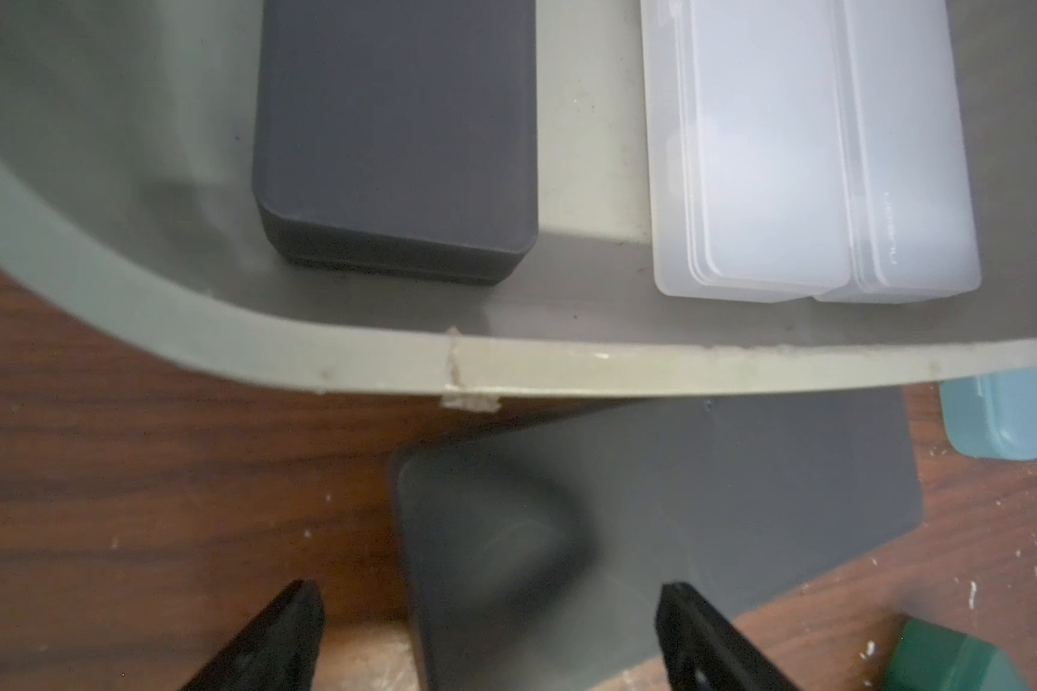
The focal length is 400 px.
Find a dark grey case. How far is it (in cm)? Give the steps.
Position in the image: (395, 145)
Edge pixels: (256, 127), (535, 127)
Size in the image = 535 − 256 = 279 px
True size ≈ 6.8 cm
Depth = focal length × true size ÷ size in the image = 400 × 6.8 ÷ 279 = 9.7 cm
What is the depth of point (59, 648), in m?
0.093
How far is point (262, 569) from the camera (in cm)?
10.7
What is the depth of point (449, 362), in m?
0.065
